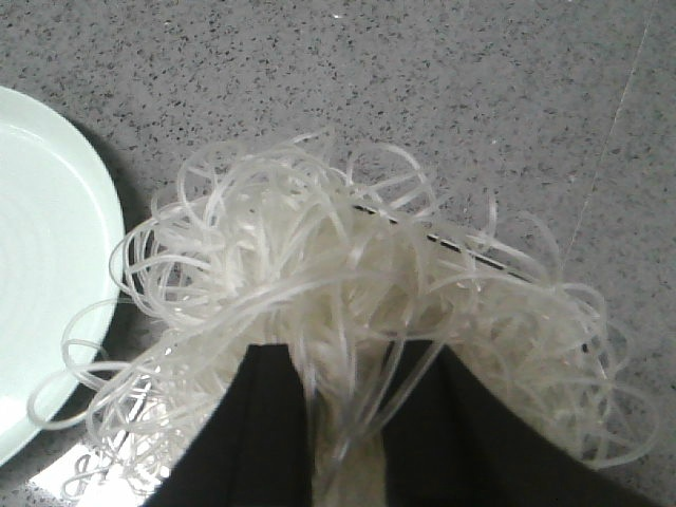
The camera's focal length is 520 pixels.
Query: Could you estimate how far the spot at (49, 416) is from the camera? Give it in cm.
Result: 18.7 cm
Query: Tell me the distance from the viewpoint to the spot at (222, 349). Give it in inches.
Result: 5.2 in
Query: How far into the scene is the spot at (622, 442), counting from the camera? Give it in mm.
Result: 214 mm
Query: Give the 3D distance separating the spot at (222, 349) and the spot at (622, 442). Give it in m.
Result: 0.177 m
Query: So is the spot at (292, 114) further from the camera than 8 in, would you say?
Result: yes
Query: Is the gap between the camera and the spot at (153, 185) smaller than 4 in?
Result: no
